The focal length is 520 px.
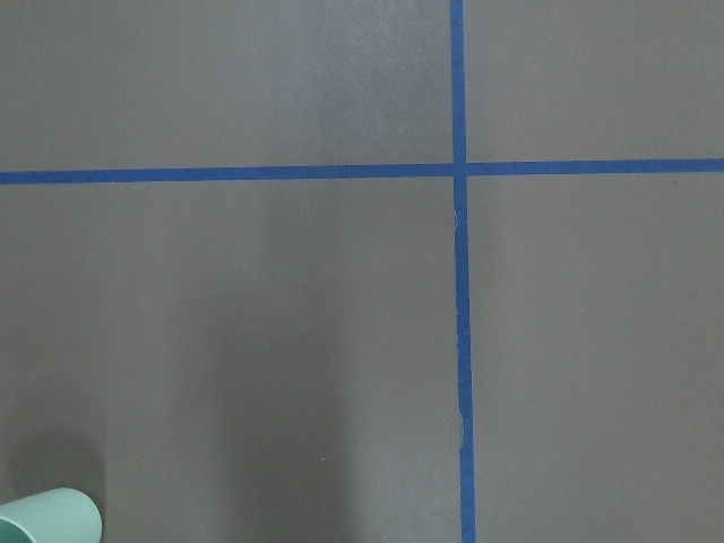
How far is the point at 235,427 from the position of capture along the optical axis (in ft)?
1.274

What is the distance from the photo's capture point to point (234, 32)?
416mm

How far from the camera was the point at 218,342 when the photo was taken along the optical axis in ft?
1.294

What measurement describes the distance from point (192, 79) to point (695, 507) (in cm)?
49.6

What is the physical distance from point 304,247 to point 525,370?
189mm

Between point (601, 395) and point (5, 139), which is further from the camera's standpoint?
point (5, 139)

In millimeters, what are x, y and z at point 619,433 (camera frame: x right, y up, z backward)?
(188, -120, -382)

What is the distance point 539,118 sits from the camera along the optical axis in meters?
0.403

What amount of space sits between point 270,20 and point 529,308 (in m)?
0.303

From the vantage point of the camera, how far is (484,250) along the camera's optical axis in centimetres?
39.6

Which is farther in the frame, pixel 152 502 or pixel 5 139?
pixel 5 139

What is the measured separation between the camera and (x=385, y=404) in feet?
1.271

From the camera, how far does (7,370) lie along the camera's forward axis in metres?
0.396

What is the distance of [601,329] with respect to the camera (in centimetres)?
38.9

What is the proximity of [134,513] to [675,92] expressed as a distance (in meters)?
0.520

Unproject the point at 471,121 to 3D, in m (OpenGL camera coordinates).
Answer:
(0.084, 0.115, -0.405)

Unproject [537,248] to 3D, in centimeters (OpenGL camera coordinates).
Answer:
(13.3, 1.6, -39.5)

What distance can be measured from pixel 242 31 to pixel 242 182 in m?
0.123

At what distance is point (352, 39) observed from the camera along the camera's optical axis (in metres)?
0.413

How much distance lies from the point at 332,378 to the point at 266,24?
0.283m
